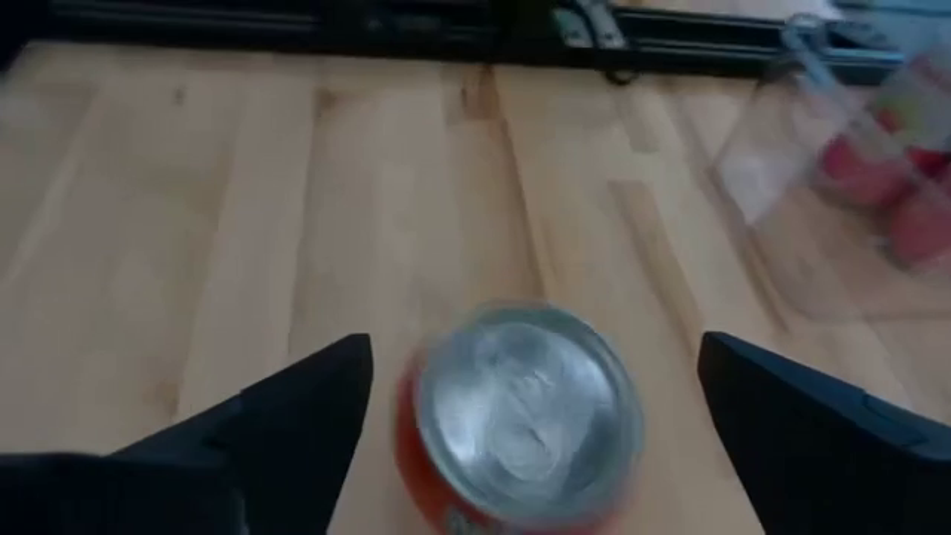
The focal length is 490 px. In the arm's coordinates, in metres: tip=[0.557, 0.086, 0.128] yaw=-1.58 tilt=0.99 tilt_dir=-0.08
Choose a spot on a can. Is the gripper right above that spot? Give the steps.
Can: at (520, 421)
Spot straight below the gripper: (516, 380)
Offset right in the image ≈ 0.001 m
Offset up in the image ≈ -0.011 m
Image right, in the arm's axes = (cos(yaw), sin(yaw)) = (cos(-1.58), sin(-1.58)) = (-0.009, -1.000)
Image up, in the arm's axes = (-sin(yaw), cos(yaw)) = (1.000, -0.009)
Move = offset right × image right + offset up × image up = 0.001 × (-0.009, -1.000) + (-0.011) × (1.000, -0.009) = (-0.011, -0.001) m
Goal = tip + move = (0.557, 0.086) + (-0.011, -0.001) = (0.546, 0.085) m
Distance to move = √((-0.011)² + (-0.001)²) = 0.011 m
Lined up (within 0.02 m)? 0.011 < 0.02, so yes
